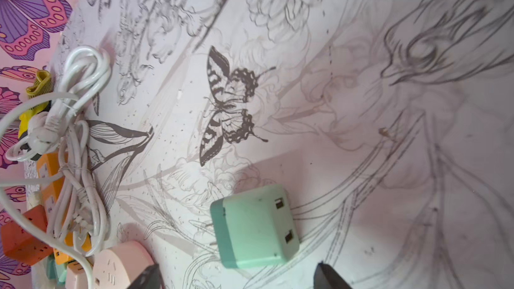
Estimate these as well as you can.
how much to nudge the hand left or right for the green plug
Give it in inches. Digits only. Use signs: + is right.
0.3
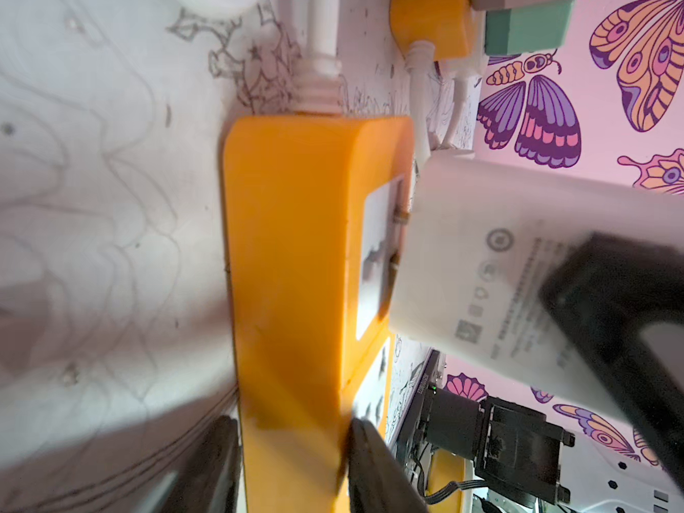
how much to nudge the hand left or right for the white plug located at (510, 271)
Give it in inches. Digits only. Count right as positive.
1.8
